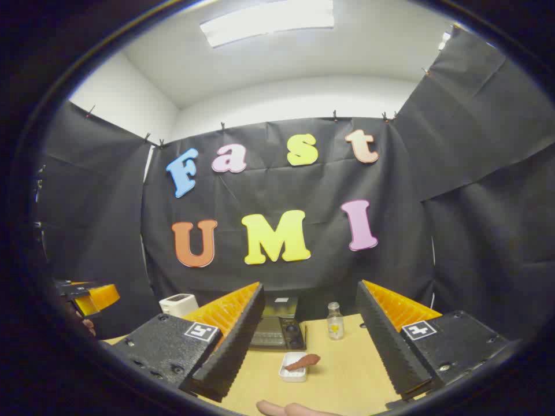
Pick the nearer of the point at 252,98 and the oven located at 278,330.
the oven located at 278,330
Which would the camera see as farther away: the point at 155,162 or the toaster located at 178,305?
the point at 155,162
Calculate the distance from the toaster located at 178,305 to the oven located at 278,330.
0.496 meters
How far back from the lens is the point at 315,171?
1.000 meters
